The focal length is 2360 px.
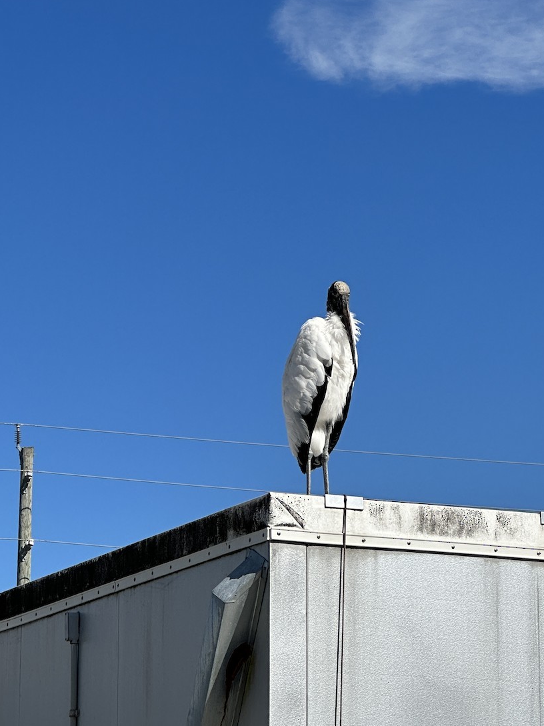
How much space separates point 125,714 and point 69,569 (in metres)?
1.96

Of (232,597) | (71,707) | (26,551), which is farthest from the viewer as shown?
(26,551)

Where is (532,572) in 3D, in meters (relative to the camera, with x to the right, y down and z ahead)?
(1.43, 1.15, 12.97)

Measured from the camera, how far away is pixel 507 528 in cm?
1298

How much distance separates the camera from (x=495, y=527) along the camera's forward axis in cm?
1293

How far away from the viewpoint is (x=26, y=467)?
36.9 metres

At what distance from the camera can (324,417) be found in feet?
60.6

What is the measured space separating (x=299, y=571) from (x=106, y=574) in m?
2.93

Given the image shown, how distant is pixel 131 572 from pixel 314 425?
4.55 m

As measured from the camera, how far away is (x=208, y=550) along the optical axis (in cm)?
1292

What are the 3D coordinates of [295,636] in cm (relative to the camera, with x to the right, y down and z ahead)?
(12, 137, 1180)

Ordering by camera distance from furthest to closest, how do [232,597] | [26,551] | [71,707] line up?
[26,551] → [71,707] → [232,597]

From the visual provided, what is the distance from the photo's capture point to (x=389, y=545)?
12.4 m

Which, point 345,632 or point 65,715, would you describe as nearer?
point 345,632

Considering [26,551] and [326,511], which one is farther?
[26,551]

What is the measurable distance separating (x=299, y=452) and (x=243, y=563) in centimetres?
675

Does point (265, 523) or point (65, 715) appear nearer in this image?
point (265, 523)

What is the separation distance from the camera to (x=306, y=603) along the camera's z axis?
39.0ft

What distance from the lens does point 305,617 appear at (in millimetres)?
11870

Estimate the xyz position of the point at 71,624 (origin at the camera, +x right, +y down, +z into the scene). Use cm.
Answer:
(-128, 166, 1497)

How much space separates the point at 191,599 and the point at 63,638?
8.22 feet

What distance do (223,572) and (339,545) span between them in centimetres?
71

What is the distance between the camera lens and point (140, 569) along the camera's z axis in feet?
45.9
